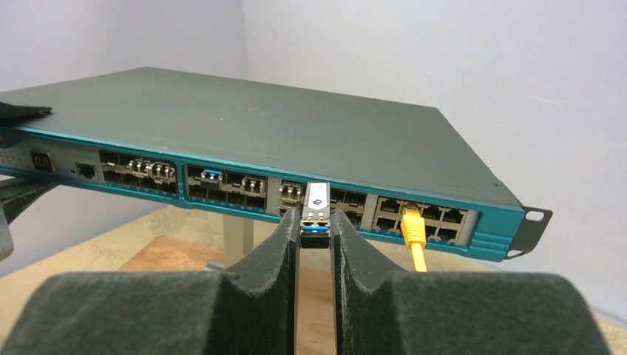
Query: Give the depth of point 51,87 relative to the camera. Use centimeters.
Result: 32.1
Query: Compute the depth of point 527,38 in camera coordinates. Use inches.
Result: 17.2
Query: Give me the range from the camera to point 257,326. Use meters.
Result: 0.058
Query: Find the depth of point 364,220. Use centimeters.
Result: 22.0
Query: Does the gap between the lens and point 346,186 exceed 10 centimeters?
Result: Yep.
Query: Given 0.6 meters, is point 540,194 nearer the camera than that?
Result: Yep.
